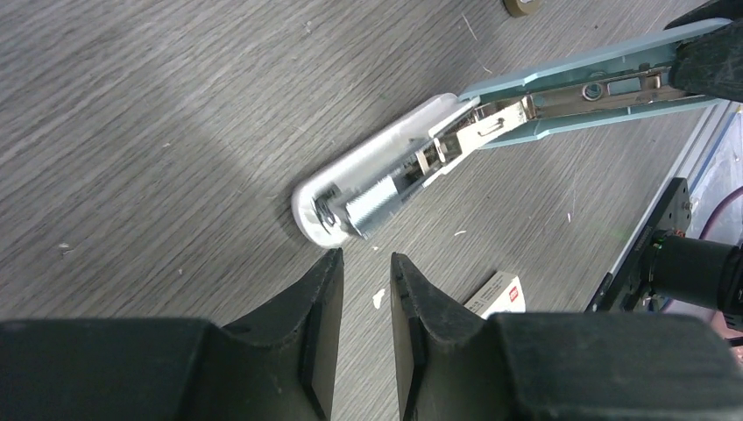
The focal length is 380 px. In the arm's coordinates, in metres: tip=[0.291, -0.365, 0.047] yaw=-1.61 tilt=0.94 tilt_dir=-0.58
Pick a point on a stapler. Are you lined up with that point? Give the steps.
Stapler: at (635, 79)
Where the gripper would land if lowered vertically: (328, 246)
Offset right in the image ≈ 0.082 m
Offset up in the image ≈ 0.068 m
Image right, in the arm's axes = (cos(yaw), sin(yaw)) = (cos(-1.61), sin(-1.61)) = (-0.039, -0.999)
Image up, in the arm's axes = (-sin(yaw), cos(yaw)) = (0.999, -0.039)
Move = offset right · image right + offset up · image up = 0.082 · (-0.039, -0.999) + 0.068 · (0.999, -0.039) = (0.065, -0.085) m
Goal = tip + move = (0.291, -0.365) + (0.065, -0.085) = (0.356, -0.450) m
Length of the move = √(0.065² + (-0.085)²) = 0.107 m
Lined up (within 0.02 m)? 0.107 ≥ 0.02, so no
